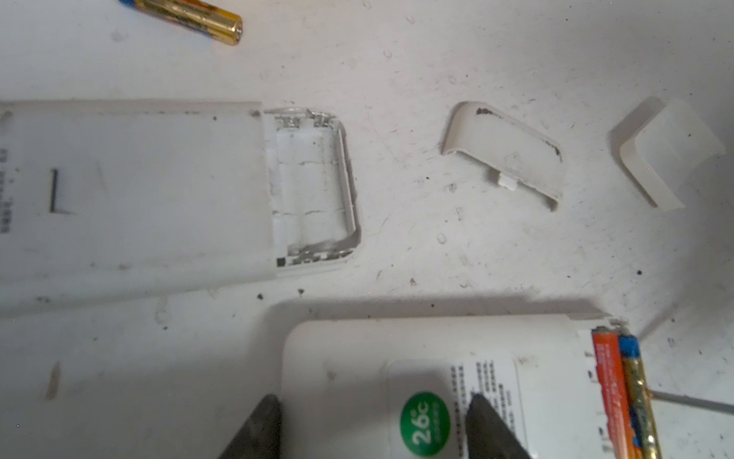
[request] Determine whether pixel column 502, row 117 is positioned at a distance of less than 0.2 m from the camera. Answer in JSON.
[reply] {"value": true}
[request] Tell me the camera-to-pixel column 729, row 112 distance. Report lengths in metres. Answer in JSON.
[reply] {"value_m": 0.201}
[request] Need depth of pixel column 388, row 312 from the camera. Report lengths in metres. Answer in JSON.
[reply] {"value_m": 0.122}
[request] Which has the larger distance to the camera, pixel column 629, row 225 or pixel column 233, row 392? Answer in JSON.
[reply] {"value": "pixel column 629, row 225"}
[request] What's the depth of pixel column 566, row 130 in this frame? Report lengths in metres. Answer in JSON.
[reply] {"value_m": 0.163}
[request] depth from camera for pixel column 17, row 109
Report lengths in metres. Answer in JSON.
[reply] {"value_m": 0.097}
